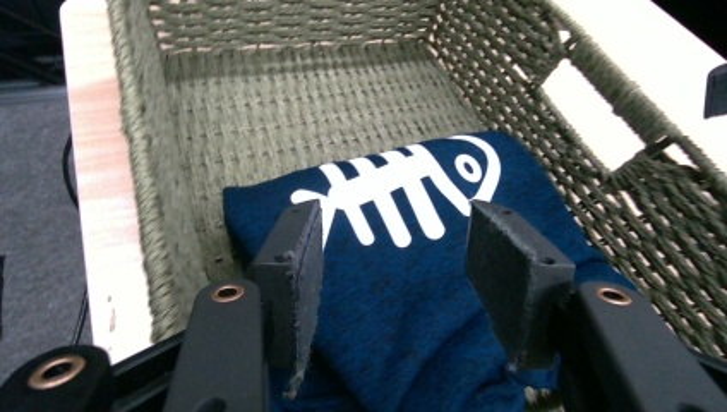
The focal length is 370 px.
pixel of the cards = Cards not visible
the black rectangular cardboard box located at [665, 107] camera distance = Black rectangular cardboard box not visible
pixel of the shirt = [412, 258]
